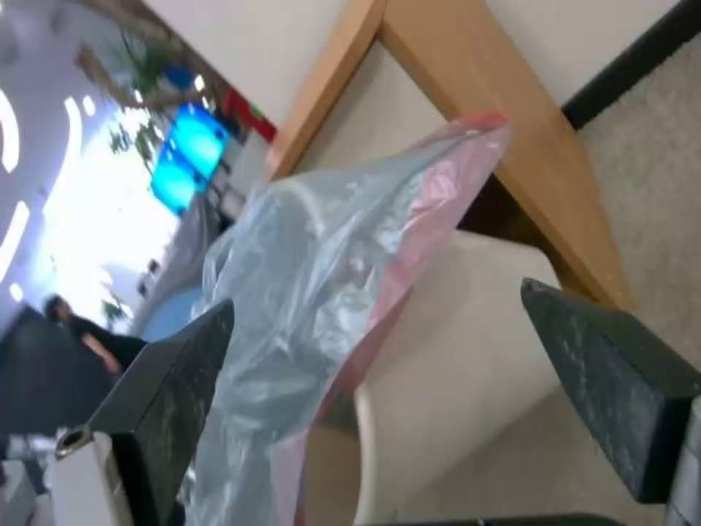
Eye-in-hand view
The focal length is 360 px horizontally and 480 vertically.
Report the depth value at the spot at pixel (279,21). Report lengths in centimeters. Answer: roughly 66.9 centimeters
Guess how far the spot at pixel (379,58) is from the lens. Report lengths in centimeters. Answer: roughly 31.4 centimeters
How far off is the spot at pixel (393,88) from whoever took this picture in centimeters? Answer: roughly 33.0 centimeters
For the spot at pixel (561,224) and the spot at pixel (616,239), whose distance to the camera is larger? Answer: the spot at pixel (616,239)
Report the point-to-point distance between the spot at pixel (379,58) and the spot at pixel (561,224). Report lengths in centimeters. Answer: roughly 25.3 centimeters
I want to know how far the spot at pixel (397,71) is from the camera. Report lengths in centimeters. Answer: roughly 31.9 centimeters
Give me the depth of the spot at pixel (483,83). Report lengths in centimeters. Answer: roughly 40.3 centimeters
